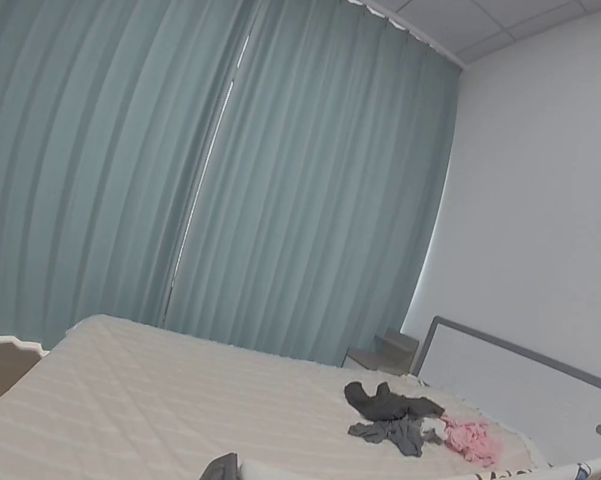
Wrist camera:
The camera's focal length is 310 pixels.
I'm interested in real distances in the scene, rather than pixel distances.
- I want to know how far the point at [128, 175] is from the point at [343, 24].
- about 180 cm
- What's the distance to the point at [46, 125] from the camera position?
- about 139 cm
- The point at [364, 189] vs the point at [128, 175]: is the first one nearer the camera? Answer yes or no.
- no
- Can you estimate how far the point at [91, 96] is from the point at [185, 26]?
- about 71 cm
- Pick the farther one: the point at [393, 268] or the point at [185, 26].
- the point at [393, 268]
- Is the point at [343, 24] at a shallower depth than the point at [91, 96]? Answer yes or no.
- no
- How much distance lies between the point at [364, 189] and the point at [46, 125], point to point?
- about 199 cm
